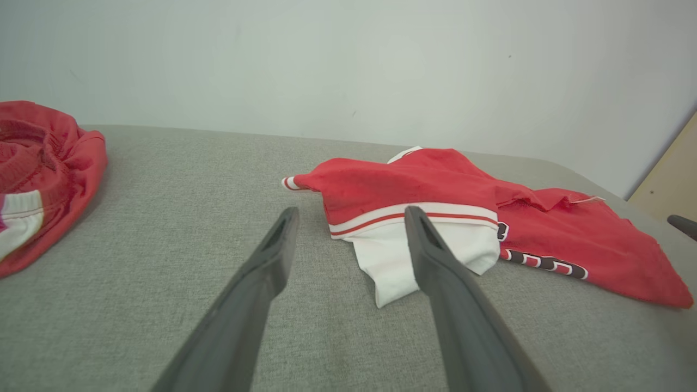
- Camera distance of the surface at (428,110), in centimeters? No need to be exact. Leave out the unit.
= 68
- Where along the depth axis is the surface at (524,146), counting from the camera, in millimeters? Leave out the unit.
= 811
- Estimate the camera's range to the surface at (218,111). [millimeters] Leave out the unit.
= 581
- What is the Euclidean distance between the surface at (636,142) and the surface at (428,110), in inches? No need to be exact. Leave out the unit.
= 34
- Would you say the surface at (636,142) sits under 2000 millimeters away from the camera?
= yes
